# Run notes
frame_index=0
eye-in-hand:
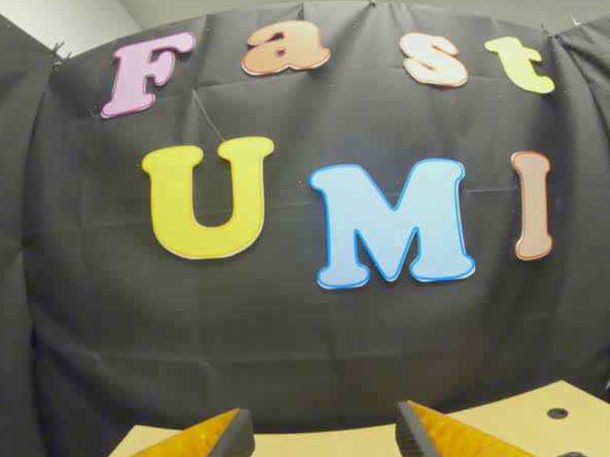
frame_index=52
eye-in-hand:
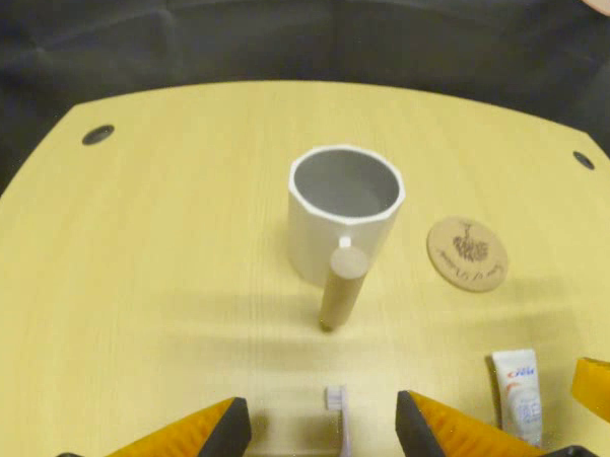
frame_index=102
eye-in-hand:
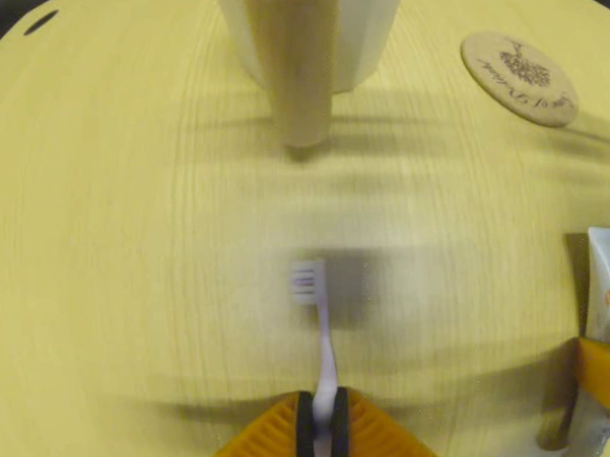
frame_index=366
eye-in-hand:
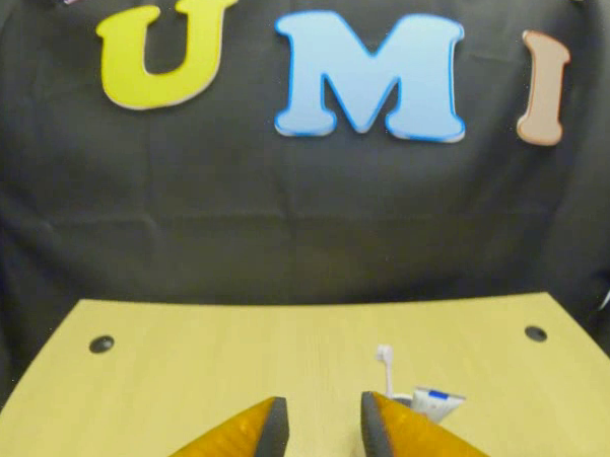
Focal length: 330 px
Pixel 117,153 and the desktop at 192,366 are 0.48 m apart.
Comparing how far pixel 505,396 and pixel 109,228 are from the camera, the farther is pixel 109,228.
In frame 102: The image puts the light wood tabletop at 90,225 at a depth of 0.15 m.
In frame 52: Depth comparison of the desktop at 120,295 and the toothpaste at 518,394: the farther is the desktop.
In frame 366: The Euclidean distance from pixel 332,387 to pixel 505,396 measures 0.27 m.
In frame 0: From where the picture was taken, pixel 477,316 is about 0.68 m away.
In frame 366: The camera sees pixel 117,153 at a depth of 0.57 m.
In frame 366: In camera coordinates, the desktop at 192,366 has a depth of 0.44 m.
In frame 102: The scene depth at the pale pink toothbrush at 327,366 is 0.13 m.
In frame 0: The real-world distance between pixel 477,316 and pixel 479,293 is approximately 0.07 m.
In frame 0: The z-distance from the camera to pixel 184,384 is 0.66 m.
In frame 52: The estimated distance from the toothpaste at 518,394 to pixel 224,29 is 0.72 m.
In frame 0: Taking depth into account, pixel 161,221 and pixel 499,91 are 0.96 m apart.
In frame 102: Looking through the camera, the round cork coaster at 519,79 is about 0.16 m away.
